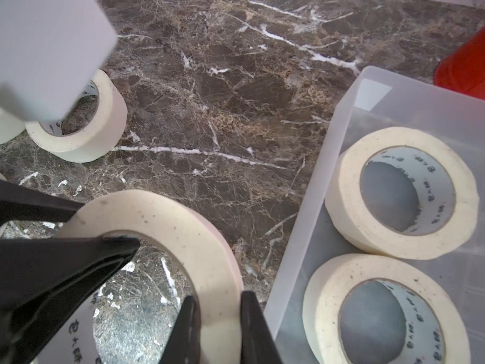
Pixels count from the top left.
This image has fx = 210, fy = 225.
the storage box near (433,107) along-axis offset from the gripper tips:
16.2 centimeters
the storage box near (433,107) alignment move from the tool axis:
right by 22.2 centimeters, then up by 6.2 centimeters
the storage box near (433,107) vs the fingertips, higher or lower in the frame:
higher
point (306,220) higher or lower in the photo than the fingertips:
higher
